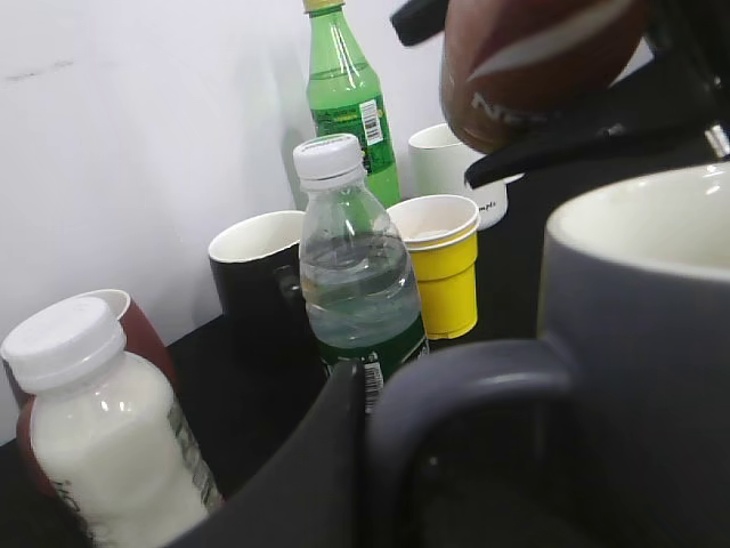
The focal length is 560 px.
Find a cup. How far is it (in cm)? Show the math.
Location: (435, 214)
Opposite edges: (428, 196), (471, 329)
Size in pixels = √((471 - 428)² + (329 - 196)²) = 140 px
Real size ≈ 10.4 cm
Depth = focal length · real size / size in pixels = 560 · 10.4 / 140 = 41.6 cm
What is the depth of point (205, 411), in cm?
36.5
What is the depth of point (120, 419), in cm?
21.3
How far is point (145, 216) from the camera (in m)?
0.437
